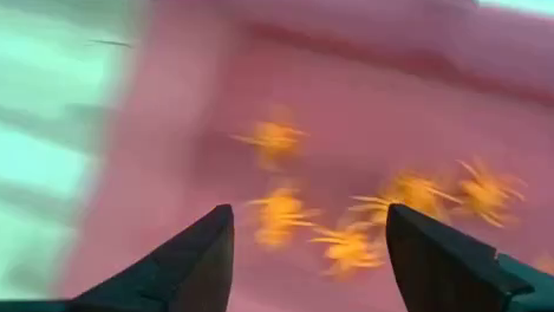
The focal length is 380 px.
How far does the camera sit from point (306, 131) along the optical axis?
0.19 meters

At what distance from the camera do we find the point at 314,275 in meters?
0.19

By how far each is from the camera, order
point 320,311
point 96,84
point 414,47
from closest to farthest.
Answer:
point 414,47 < point 320,311 < point 96,84

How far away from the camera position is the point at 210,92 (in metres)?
0.20

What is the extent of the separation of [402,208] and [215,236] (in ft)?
0.16

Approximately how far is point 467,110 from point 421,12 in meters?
0.06

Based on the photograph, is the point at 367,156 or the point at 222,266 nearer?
the point at 222,266

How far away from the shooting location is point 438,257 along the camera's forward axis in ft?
0.25

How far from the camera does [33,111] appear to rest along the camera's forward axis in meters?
0.22

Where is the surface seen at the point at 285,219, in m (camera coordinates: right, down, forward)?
(0.004, 0.031, 0.190)

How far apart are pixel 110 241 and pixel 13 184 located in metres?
0.07

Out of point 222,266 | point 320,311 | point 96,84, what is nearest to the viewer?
point 222,266

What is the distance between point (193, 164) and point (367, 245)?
9.8cm

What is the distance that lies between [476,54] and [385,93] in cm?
4.4

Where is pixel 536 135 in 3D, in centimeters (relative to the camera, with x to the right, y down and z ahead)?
(11.9, -0.9, 17.3)

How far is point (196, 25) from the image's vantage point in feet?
0.68

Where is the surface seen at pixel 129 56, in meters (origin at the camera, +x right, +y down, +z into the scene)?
(-0.083, -0.056, 0.214)

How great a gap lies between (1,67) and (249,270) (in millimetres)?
191

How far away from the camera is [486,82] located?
17.0 centimetres

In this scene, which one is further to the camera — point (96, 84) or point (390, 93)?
point (96, 84)

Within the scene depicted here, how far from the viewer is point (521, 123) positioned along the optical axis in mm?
174

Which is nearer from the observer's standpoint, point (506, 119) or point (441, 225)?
point (441, 225)

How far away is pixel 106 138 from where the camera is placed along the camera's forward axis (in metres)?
0.21
